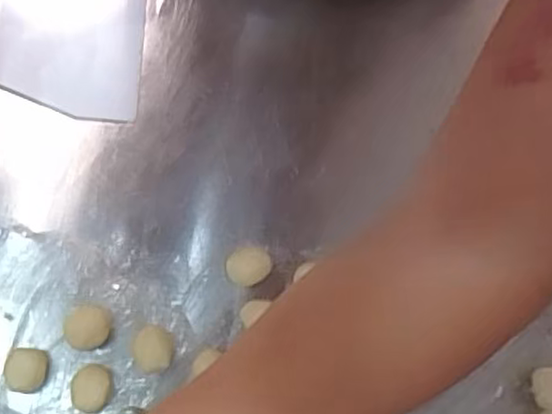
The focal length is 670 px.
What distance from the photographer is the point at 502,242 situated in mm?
244

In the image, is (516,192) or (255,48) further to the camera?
(255,48)

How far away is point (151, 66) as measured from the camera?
0.511 meters

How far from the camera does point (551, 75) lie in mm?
222

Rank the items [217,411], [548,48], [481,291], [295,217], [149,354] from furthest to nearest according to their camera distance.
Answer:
[295,217], [149,354], [217,411], [481,291], [548,48]

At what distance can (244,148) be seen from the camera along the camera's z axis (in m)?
0.507

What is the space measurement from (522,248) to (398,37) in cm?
35.3

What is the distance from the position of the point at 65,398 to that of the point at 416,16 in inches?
15.82

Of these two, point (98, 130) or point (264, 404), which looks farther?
point (98, 130)

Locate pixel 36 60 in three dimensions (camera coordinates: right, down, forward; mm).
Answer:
(-185, -113, 497)

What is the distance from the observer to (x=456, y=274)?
25.2 centimetres

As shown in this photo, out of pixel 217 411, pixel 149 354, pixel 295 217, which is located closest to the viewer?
pixel 217 411

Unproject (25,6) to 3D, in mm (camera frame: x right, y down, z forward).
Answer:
(-199, -160, 511)

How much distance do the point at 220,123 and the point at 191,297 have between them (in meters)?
0.134

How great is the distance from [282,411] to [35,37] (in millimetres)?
367

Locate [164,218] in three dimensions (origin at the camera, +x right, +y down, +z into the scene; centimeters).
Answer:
(-8.1, 0.8, 47.6)

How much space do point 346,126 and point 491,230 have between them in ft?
0.992

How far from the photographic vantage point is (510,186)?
0.777 feet

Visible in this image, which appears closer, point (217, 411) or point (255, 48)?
point (217, 411)

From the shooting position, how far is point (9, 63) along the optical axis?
491 mm

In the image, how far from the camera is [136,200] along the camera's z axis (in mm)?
476

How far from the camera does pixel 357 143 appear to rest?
0.532 m

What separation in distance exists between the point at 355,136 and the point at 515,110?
30.2 cm
